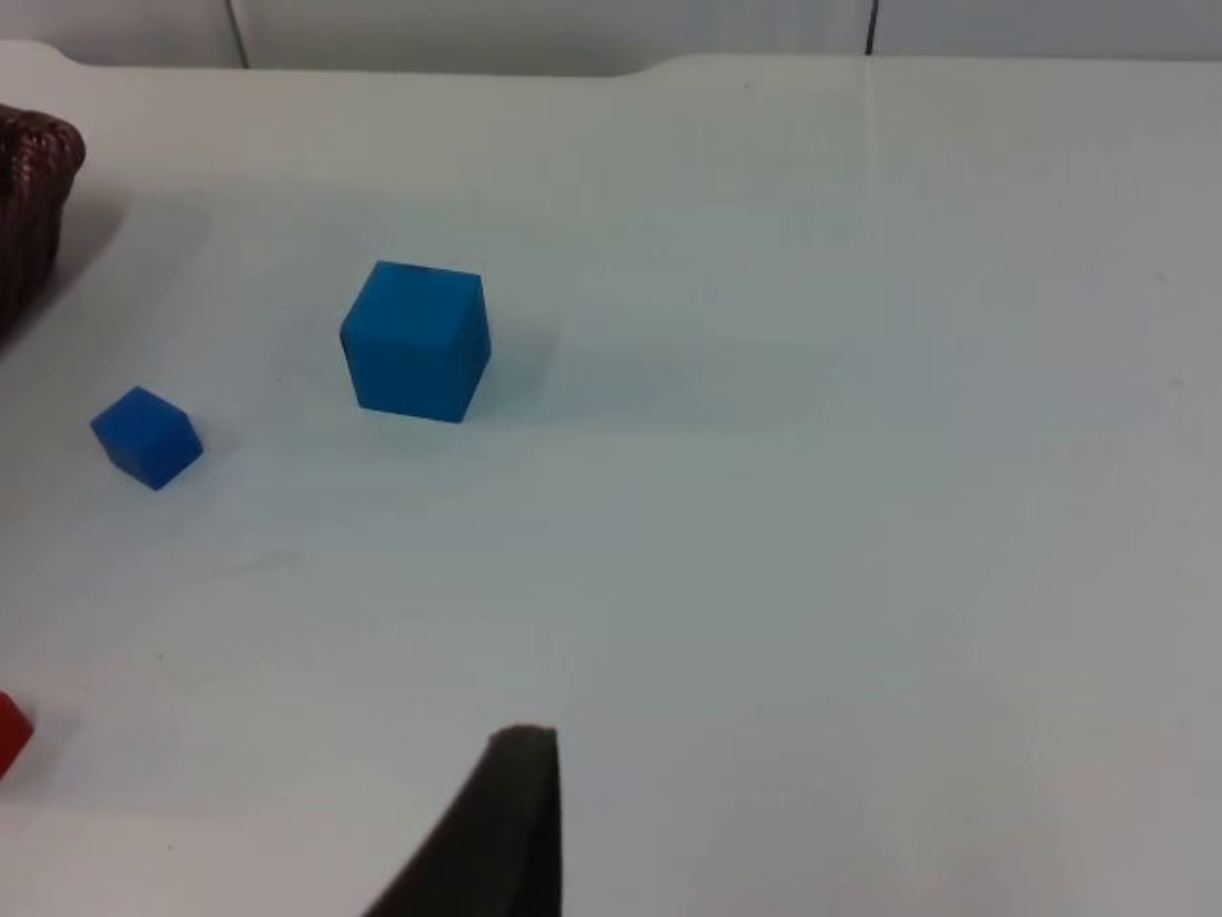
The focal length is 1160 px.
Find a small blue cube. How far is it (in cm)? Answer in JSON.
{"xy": [146, 438], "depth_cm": 49.6}
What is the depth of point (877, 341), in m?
0.56
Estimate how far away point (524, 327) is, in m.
0.57
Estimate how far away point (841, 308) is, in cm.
57.5
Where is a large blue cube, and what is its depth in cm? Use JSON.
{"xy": [415, 342], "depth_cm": 49.6}
